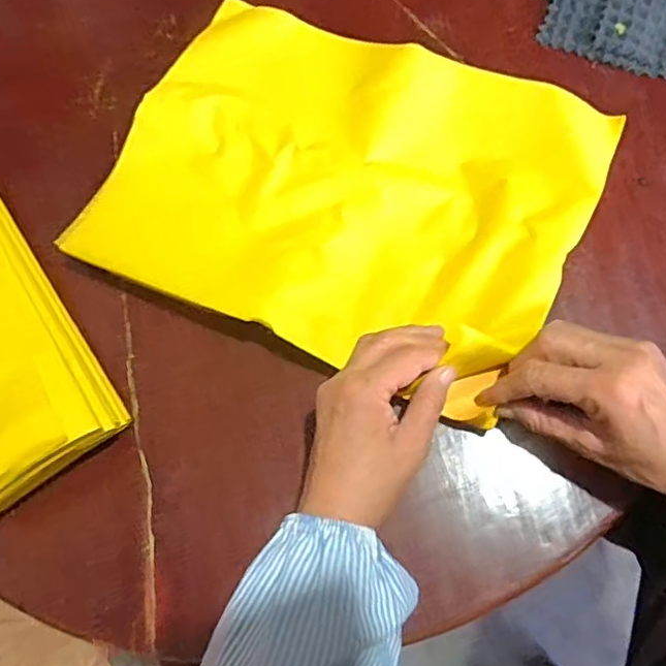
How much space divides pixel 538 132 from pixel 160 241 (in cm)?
29.5

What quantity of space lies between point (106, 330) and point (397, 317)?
0.22 metres

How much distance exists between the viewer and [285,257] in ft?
1.46

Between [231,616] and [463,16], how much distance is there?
514 millimetres

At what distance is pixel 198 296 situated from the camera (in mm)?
438

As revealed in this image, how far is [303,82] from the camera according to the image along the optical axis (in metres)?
0.48

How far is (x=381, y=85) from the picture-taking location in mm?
482

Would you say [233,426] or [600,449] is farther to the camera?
[233,426]

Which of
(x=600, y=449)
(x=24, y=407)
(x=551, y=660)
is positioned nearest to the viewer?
(x=600, y=449)

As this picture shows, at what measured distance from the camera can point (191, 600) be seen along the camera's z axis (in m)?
0.39

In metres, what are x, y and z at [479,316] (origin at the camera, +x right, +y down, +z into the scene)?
(0.103, -0.011, 0.417)

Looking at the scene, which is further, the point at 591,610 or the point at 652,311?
the point at 591,610

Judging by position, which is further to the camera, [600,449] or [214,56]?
[214,56]

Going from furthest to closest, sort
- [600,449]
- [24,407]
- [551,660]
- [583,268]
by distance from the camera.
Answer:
[551,660] → [583,268] → [24,407] → [600,449]

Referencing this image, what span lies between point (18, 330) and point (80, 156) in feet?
0.61

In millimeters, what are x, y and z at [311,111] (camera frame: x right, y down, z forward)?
(-16, -173, 479)

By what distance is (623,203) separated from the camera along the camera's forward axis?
45.8 centimetres

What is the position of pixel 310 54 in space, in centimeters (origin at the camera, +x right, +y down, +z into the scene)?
(-1.7, -22.0, 48.6)

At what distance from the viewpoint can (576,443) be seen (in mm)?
362

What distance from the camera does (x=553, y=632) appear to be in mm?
792

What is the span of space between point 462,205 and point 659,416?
0.21m

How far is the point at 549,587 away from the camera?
0.81 meters

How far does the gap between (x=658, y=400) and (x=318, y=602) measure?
0.724 ft
